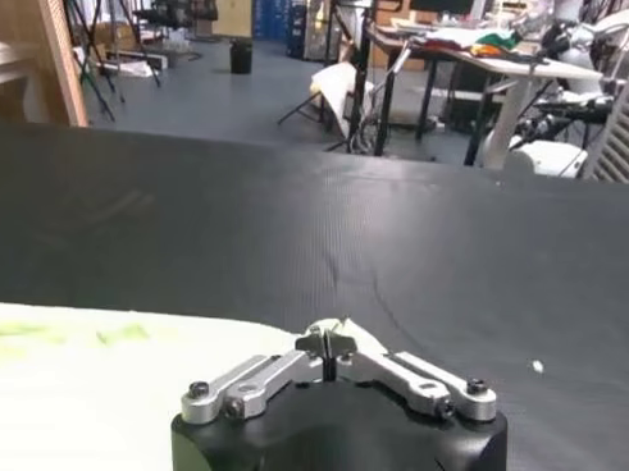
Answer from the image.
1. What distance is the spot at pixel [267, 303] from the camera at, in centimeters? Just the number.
26.7
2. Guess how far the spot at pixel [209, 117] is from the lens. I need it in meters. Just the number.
3.288
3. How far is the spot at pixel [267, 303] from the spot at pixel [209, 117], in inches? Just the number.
128.7
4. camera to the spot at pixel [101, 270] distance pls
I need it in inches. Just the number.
11.0
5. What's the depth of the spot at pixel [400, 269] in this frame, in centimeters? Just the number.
31.1
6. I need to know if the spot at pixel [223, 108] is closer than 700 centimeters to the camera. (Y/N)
Y
